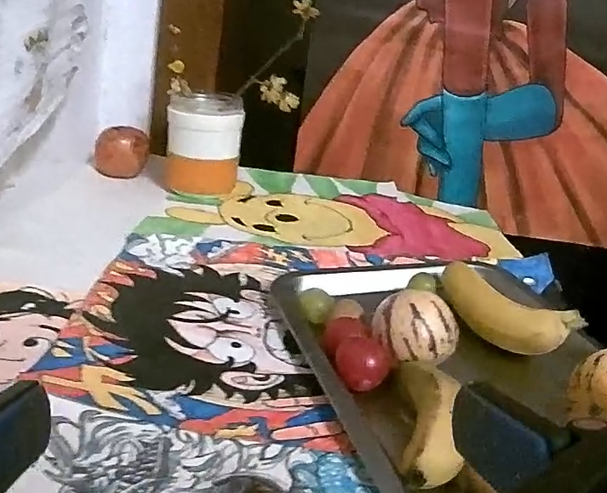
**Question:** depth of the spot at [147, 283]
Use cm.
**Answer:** 45.1 centimetres

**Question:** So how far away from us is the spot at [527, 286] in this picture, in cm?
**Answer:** 48.4 centimetres

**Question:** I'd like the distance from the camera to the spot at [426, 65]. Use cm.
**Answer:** 93.3 centimetres

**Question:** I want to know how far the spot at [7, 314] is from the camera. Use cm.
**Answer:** 37.6 centimetres

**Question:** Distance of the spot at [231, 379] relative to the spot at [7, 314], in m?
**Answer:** 0.155 metres

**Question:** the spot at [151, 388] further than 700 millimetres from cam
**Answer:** No

